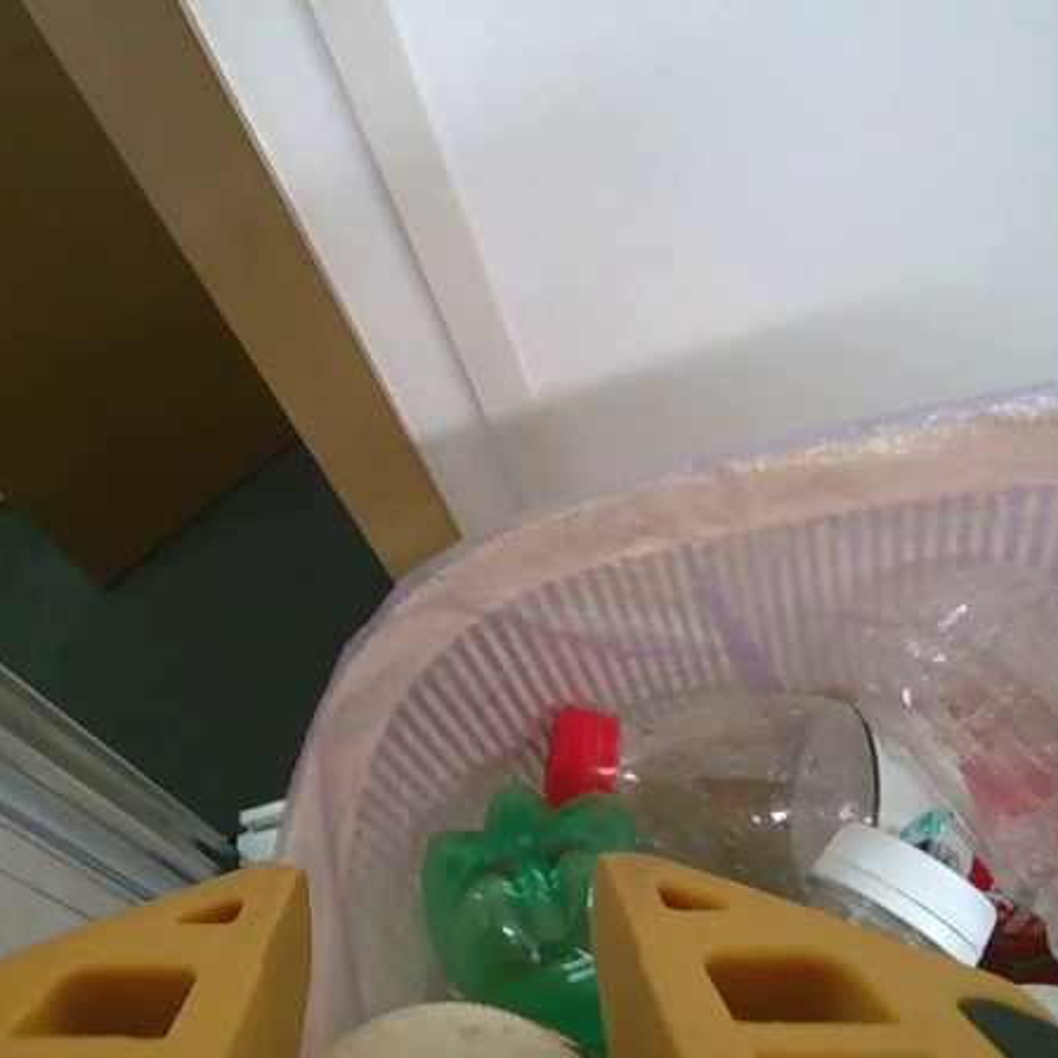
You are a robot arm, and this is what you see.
### How far back from the lens is the bin?
10 in

### How far from the camera would you say the white cap located at (x=863, y=860) is?
9 in

### How far is the bin located at (x=700, y=579) from the white cap located at (x=863, y=860)?
3 in

